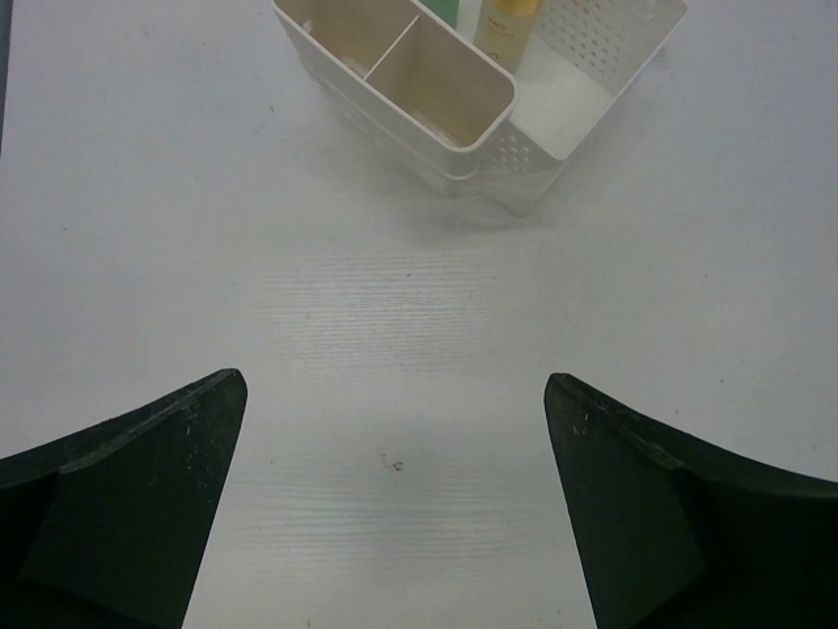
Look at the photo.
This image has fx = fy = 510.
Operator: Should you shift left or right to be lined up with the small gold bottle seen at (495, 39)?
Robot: right
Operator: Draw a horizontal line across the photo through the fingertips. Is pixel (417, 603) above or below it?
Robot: below
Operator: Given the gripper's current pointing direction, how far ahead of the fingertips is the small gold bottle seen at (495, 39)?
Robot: approx. 10 inches
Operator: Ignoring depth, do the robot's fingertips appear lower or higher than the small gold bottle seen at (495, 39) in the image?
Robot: lower
